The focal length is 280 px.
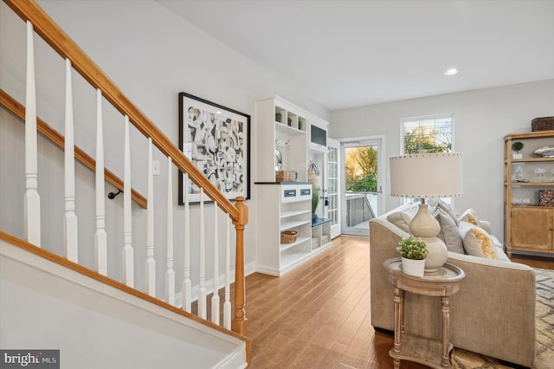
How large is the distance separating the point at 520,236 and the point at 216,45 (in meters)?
4.92

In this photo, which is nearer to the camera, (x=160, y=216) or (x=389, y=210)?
(x=160, y=216)

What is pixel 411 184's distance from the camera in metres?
1.75

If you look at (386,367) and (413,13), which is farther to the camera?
(413,13)

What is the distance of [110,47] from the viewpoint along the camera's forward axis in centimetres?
204

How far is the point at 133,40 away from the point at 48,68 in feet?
2.28

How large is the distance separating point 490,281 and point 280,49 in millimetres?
2964

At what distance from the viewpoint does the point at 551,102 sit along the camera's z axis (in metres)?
4.21

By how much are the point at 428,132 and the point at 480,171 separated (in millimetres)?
1080

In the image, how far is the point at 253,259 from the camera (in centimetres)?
352

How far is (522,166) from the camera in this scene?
4.36 metres

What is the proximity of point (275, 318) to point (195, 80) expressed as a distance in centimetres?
235

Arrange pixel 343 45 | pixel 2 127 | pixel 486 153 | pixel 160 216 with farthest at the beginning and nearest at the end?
pixel 486 153, pixel 343 45, pixel 160 216, pixel 2 127

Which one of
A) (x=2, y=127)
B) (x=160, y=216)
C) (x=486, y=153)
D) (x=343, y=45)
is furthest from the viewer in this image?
(x=486, y=153)

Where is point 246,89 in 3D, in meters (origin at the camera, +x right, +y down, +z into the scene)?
(-0.38, -1.18, 3.44)

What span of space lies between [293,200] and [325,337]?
1.92m

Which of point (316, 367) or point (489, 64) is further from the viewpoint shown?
point (489, 64)

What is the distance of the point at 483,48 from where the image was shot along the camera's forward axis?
3.20 m

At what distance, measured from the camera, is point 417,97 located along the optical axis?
5062 millimetres

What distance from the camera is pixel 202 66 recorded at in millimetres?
2846

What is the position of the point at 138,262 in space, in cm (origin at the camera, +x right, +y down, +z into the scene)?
(-109, 62, 217)

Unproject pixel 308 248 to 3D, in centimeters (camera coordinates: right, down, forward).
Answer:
(47, 95, 414)

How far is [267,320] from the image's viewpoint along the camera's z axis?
2271 millimetres
